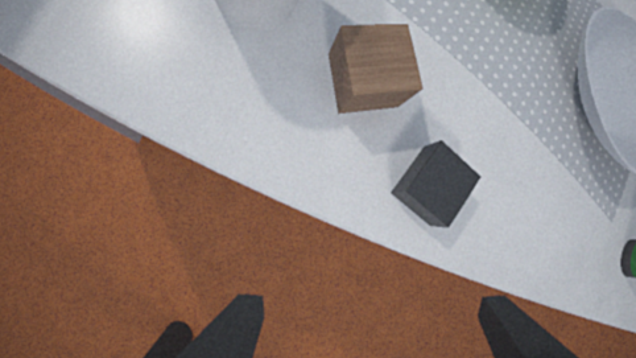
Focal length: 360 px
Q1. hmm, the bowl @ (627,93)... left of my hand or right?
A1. right

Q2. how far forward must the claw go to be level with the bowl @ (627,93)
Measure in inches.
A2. 9.8 inches

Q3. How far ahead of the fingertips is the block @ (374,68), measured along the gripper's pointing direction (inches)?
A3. 5.2 inches

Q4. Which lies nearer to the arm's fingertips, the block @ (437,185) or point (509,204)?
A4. the block @ (437,185)

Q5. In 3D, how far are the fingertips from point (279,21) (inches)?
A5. 8.3 inches

